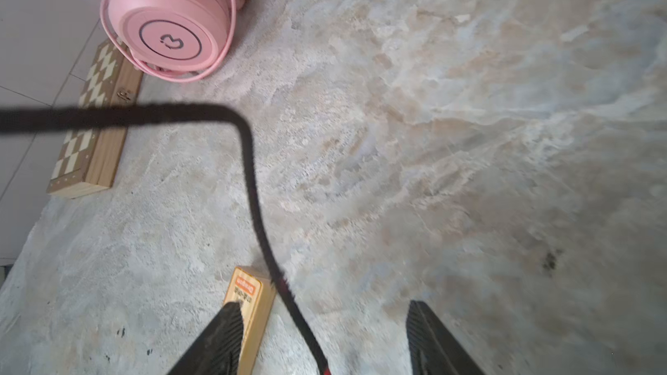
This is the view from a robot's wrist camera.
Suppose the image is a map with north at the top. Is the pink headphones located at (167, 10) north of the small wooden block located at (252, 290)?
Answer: yes
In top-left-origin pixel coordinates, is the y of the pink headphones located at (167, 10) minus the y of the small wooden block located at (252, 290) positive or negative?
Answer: negative
